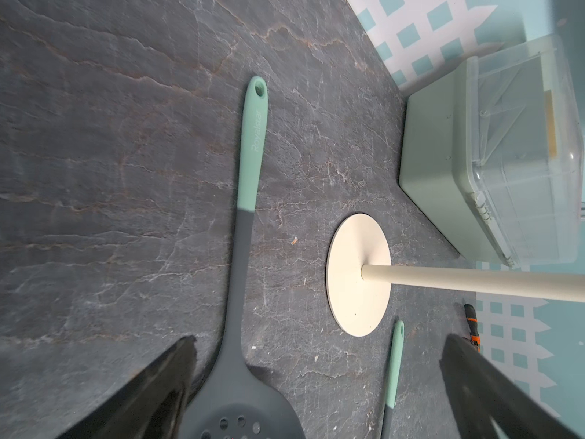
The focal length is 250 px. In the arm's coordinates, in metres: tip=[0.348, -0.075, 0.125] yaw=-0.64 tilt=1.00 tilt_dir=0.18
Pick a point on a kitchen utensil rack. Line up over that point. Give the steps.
Kitchen utensil rack: pixel (356, 273)
Going straight down, the gripper lands at: (200, 313)
Gap right in the image ≈ 0.181 m
Gap up in the image ≈ 0.021 m
Image right, in the arm's axes = (cos(yaw), sin(yaw)) = (cos(-0.64), sin(-0.64)) = (0.802, -0.597)
Image up, in the arm's axes = (-sin(yaw), cos(yaw)) = (0.597, 0.802)
Move = gap right × image right + gap up × image up = 0.181 × (0.802, -0.597) + 0.021 × (0.597, 0.802) = (0.158, -0.091) m
Target = tip + move = (0.348, -0.075) + (0.158, -0.091) = (0.506, -0.166) m
Length of the move = √(0.158² + (-0.091)²) = 0.182 m
Already lined up (within 0.02 m)? 0.182 ≥ 0.02, so no
